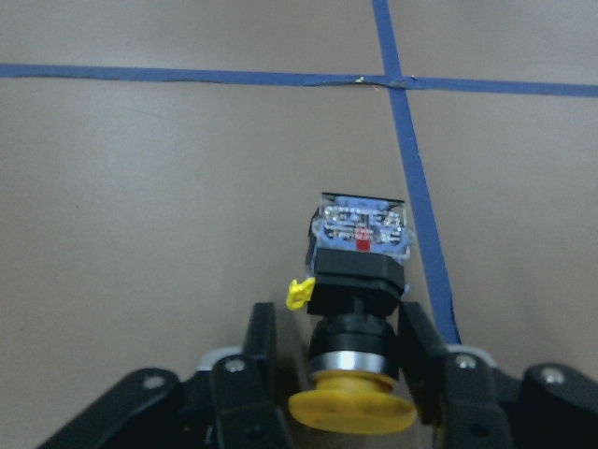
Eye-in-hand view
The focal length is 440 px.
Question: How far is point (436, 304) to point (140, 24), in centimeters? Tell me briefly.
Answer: The distance from point (436, 304) to point (140, 24) is 22.0 centimetres.

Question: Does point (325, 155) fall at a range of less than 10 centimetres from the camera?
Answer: No.

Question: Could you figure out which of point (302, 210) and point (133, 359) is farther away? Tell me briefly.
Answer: Of the pair point (302, 210) and point (133, 359), the one farther out is point (302, 210).

